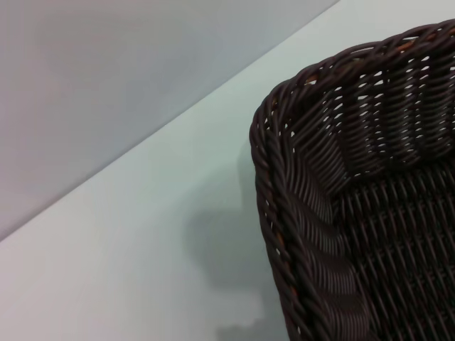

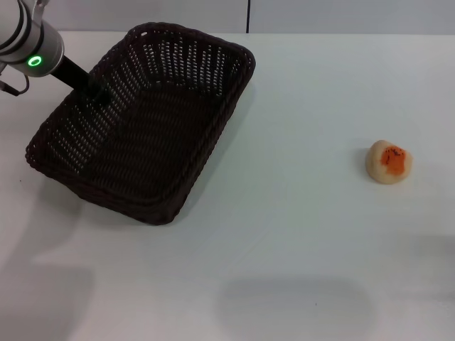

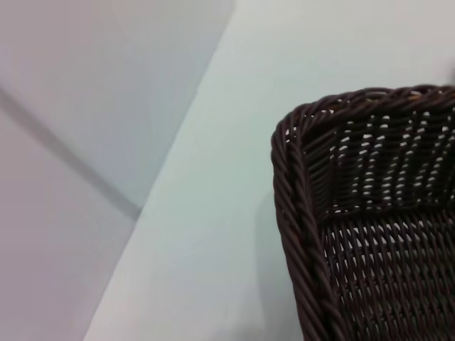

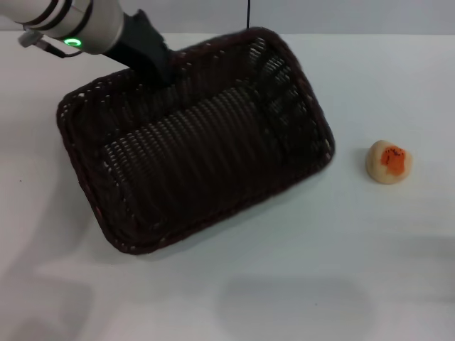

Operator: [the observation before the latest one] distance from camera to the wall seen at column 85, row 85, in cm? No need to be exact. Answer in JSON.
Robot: {"answer_cm": 34}
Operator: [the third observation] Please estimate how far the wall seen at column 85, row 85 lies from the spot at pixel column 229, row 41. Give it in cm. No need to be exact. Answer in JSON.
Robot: {"answer_cm": 24}
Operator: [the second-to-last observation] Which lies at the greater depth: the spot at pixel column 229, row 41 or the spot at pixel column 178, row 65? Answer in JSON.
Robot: {"answer": "spot at pixel column 229, row 41"}
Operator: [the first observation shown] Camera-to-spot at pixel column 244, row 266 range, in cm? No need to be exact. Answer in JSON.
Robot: {"answer_cm": 42}
